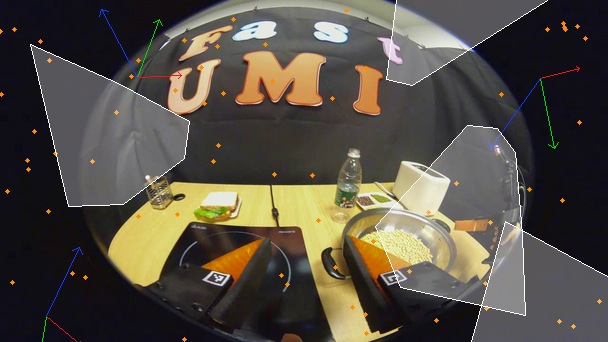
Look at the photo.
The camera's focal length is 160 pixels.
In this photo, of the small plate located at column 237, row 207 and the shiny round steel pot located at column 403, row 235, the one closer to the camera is the shiny round steel pot.
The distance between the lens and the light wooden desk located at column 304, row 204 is 0.482 meters.
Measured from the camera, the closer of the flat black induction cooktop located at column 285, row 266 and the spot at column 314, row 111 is the flat black induction cooktop located at column 285, row 266.
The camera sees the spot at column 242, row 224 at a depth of 0.391 meters.
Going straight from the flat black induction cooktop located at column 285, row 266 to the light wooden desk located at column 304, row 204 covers 0.273 meters.
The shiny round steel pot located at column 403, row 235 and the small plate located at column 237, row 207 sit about 0.501 meters from each other.
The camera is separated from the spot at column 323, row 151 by 0.665 meters.
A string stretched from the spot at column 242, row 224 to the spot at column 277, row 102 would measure 0.529 meters.
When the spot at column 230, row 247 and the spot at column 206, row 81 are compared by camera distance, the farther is the spot at column 206, row 81.
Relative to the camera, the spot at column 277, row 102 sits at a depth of 0.559 meters.
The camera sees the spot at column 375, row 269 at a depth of 0.078 meters.
